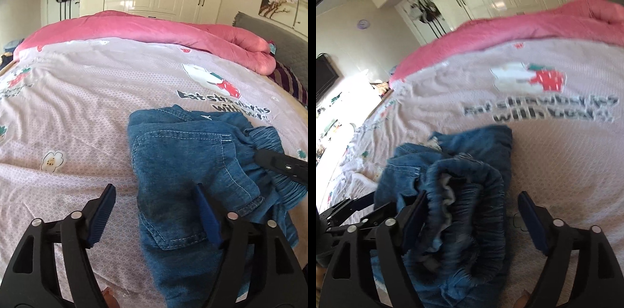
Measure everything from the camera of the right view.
Work out which of the spot at x=490, y=187 and the spot at x=563, y=99 is closer to the camera. Answer in a sentence.
In this photo, of the spot at x=490, y=187 and the spot at x=563, y=99, the one closer to the camera is the spot at x=490, y=187.

Judging from the image, how far is the spot at x=462, y=189 from the spot at x=569, y=202? Give it in cm. Answer in a sentence.
The estimated distance from the spot at x=569, y=202 to the spot at x=462, y=189 is 9.3 cm.

What's the distance to the spot at x=569, y=202 from the camera position? Give it in cm. Answer in a sentence.
The spot at x=569, y=202 has a depth from the camera of 10.0 cm.

Distance of the spot at x=586, y=208 from camera < 18 cm? Yes or no?
Yes.

